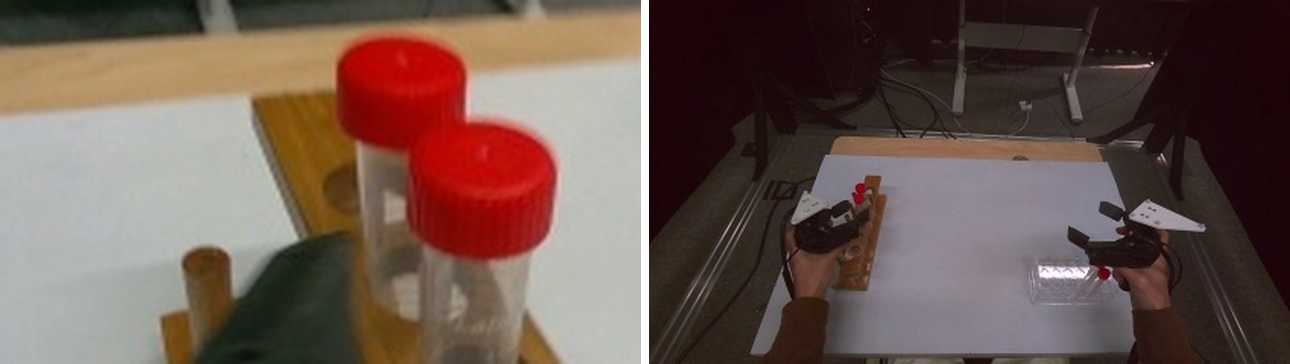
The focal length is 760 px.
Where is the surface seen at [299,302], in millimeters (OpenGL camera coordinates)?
(-2, -13, -85)

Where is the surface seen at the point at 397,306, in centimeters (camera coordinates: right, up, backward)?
(1.5, -2.3, -14.2)

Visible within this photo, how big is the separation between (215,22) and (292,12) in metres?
0.216

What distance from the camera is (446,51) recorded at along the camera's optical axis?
0.127 meters

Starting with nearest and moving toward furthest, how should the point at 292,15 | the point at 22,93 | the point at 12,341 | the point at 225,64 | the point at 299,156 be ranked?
the point at 299,156 < the point at 12,341 < the point at 22,93 < the point at 225,64 < the point at 292,15

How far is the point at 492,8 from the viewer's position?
1.948 metres

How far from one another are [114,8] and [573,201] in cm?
166.9

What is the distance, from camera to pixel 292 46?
44.7cm

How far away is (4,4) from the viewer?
1.827 metres

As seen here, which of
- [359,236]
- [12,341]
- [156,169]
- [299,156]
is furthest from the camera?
[156,169]

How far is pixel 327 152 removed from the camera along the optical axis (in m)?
0.185

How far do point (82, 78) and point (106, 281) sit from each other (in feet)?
0.558

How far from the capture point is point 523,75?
39.5 centimetres

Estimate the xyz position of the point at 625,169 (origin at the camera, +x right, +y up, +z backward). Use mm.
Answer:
(138, 7, -330)

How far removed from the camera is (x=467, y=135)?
108 mm

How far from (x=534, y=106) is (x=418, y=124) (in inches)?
10.62

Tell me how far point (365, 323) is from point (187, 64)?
0.308 m

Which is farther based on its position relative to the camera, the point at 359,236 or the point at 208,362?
the point at 359,236

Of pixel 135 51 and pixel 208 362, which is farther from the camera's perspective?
pixel 135 51

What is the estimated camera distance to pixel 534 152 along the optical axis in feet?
0.344

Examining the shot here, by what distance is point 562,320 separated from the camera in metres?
0.256

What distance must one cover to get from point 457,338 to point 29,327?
17.8 centimetres
